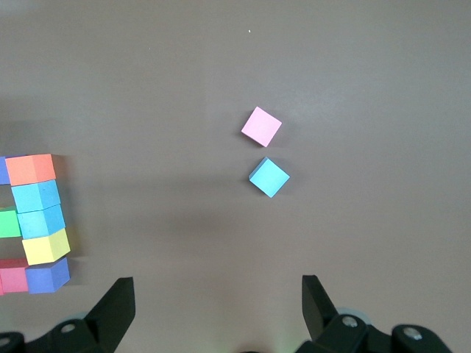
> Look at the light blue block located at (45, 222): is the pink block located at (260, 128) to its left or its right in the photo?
Right.
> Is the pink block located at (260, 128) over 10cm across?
No.
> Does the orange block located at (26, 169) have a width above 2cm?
Yes.
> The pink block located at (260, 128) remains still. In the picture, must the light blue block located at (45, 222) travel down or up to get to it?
Up.
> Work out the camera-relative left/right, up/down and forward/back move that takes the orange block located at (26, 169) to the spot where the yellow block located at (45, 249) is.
Right by 2.3cm, down by 17.8cm, forward by 2.5cm.
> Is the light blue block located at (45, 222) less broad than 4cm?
No.
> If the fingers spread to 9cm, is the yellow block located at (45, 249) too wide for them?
No.
